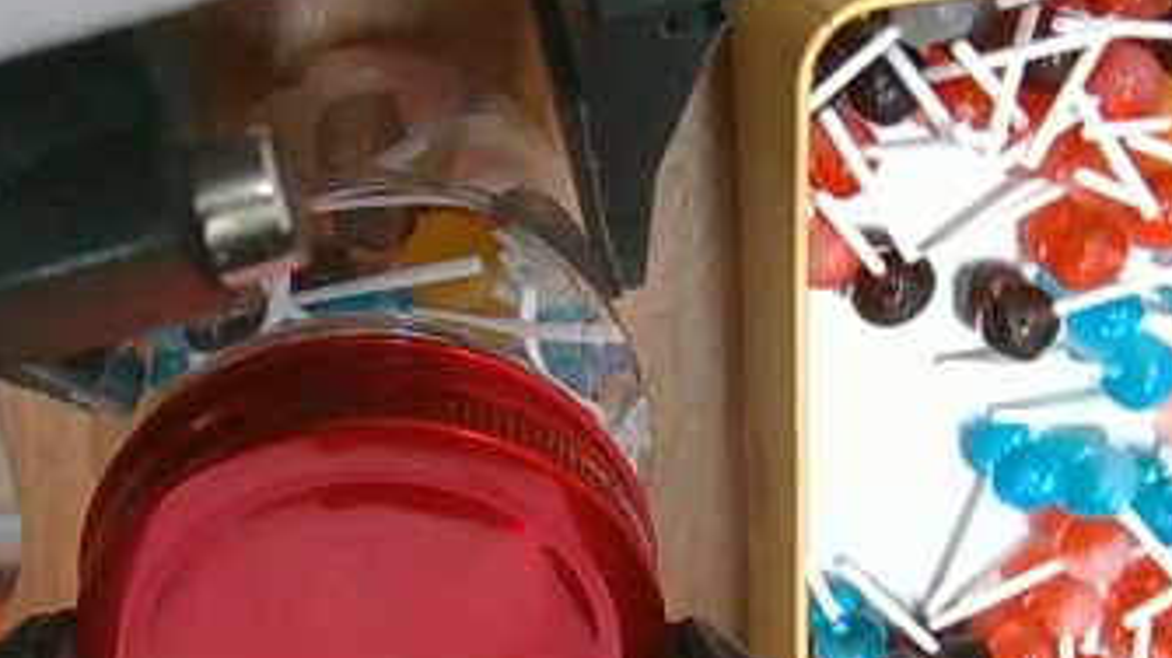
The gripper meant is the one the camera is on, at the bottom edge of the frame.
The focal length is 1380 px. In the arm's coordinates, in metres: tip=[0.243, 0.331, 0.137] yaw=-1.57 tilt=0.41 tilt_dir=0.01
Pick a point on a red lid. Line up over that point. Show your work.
Red lid: at (365, 628)
Going straight down, the gripper lands at: (371, 645)
Error right in the picture ≈ -0.001 m
Error up in the picture ≈ 0.009 m
Picture right, in the arm's axes = (cos(yaw), sin(yaw)) = (cos(-1.57), sin(-1.57)) = (0.001, -1.000)
Picture up, in the arm's axes = (-sin(yaw), cos(yaw)) = (1.000, 0.001)
Move = error right × picture right + error up × picture up = -0.001 × (0.001, -1.000) + 0.009 × (1.000, 0.001) = (0.009, 0.001) m
New position = tip + move = (0.243, 0.331) + (0.009, 0.001) = (0.252, 0.332) m
Distance to move = √(0.009² + 0.001²) = 0.009 m
Lined up already (within 0.02 m)? 0.009 < 0.02, so yes
